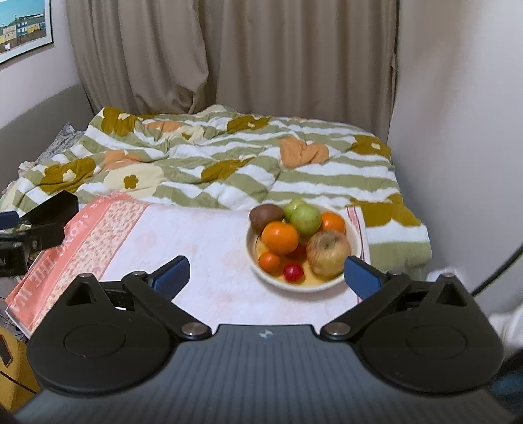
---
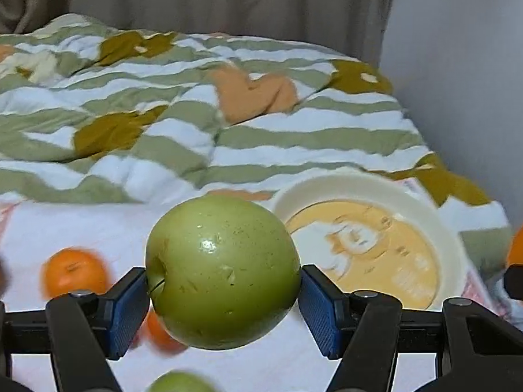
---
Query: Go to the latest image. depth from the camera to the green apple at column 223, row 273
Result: 12.5 centimeters.
